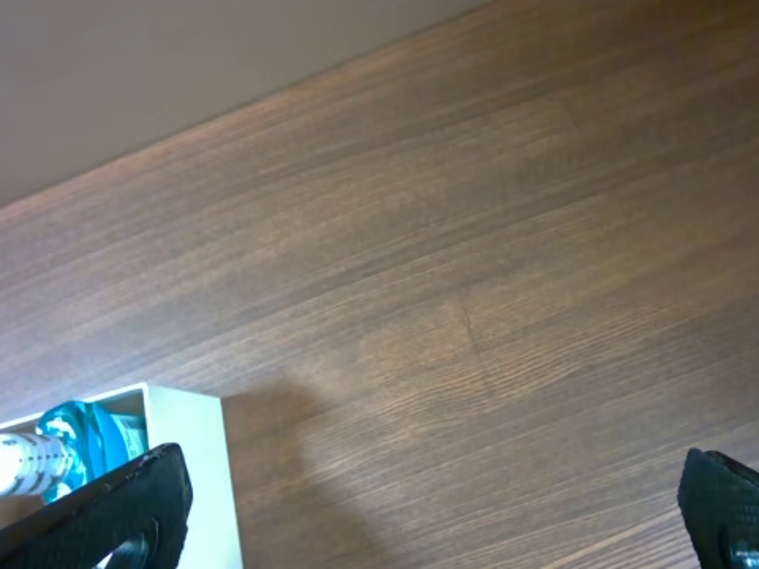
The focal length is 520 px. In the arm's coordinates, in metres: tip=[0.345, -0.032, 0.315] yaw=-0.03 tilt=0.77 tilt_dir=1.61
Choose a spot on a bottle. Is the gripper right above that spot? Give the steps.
Bottle: at (89, 440)
Going straight down, the gripper lands at: (478, 464)
Offset right in the picture ~ -0.235 m
Offset up in the picture ~ 0.013 m
Picture right, in the arm's axes = (cos(yaw), sin(yaw)) = (cos(-0.03), sin(-0.03)) = (1.000, -0.030)
Picture up, in the arm's axes = (-sin(yaw), cos(yaw)) = (0.030, 1.000)
Move = offset right * picture right + offset up * picture up = -0.235 * (1.000, -0.030) + 0.013 * (0.030, 1.000) = (-0.235, 0.020) m
Target = tip + move = (0.345, -0.032) + (-0.235, 0.020) = (0.110, -0.012) m
Distance to move = sqrt((-0.235)**2 + 0.020**2) = 0.236 m
Lined up (within 0.02 m)? 0.236 >= 0.02, so no
